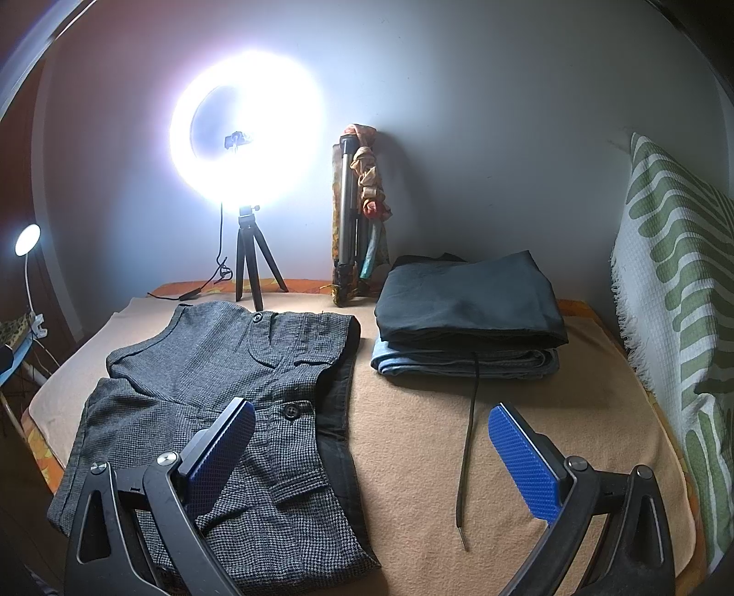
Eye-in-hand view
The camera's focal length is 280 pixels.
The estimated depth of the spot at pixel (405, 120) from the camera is 41 centimeters.
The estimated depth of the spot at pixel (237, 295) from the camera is 54 centimeters.
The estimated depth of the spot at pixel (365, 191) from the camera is 43 centimeters.
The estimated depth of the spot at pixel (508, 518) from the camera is 18 centimeters.
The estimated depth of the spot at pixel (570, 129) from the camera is 34 centimeters.
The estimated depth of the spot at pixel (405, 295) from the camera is 39 centimeters.
